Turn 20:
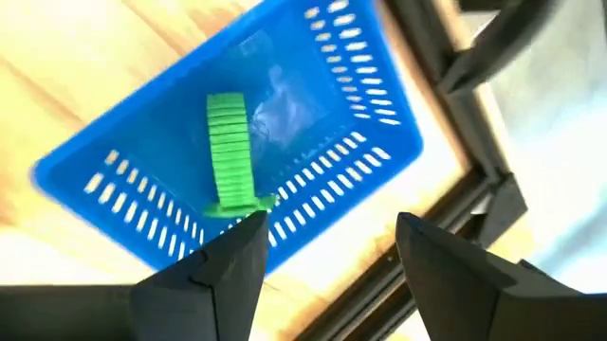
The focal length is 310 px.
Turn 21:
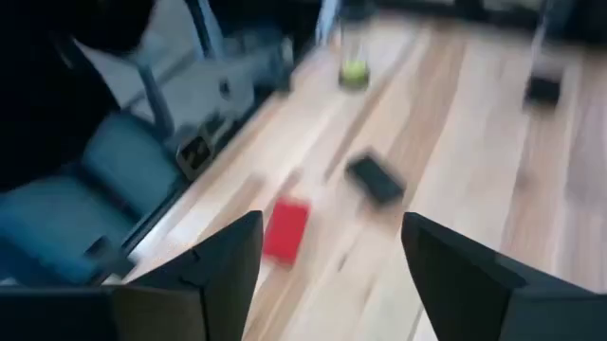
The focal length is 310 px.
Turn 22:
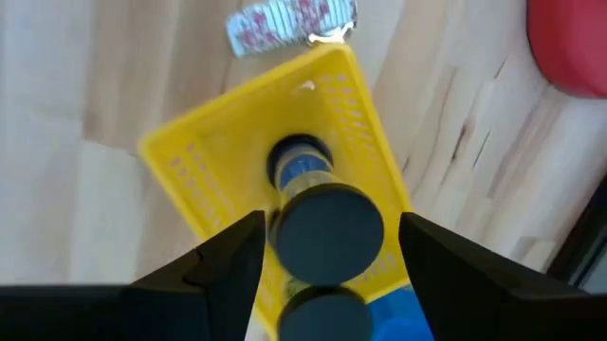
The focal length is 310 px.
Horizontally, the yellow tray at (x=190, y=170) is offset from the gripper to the left.
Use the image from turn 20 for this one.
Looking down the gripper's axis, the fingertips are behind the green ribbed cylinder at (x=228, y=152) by 0.054 m.
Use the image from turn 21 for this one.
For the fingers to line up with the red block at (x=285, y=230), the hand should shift 0.030 m to the left.
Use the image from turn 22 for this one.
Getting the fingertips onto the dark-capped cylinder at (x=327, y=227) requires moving 0.002 m to the left, 0.008 m down and 0.013 m forward.
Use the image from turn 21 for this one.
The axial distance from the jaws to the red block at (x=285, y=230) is 0.166 m.
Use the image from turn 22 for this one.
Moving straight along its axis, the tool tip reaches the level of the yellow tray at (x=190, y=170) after 0.071 m.
